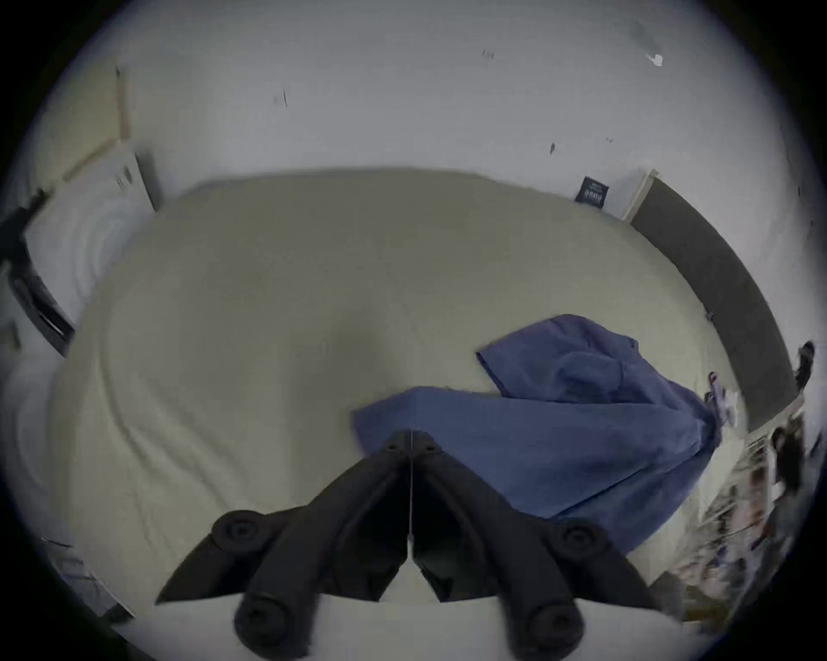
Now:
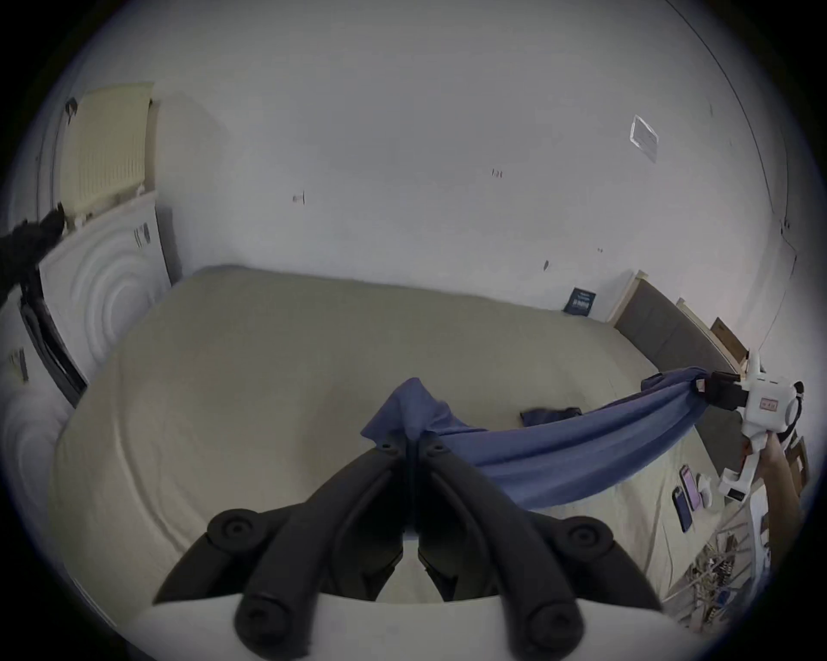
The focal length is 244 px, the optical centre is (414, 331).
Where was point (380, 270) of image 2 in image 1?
[372, 156]
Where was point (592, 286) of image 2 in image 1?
[604, 178]
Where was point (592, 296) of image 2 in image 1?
[605, 189]
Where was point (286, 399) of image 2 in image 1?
[266, 260]
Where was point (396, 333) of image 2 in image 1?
[391, 198]
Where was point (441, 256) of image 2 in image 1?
[437, 135]
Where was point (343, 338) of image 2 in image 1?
[332, 205]
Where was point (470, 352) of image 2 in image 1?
[476, 213]
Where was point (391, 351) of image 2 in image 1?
[387, 211]
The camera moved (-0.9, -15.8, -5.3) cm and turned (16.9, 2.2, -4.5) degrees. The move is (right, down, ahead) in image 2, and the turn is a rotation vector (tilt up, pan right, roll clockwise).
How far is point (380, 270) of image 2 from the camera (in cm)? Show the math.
Same point in image 1: (372, 156)
Lens distortion: too large to triangulate
Estimated depth ≈ 87.8 cm
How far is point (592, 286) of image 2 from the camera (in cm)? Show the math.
Same point in image 1: (604, 178)
Lens distortion: too large to triangulate
Estimated depth ≈ 99.3 cm
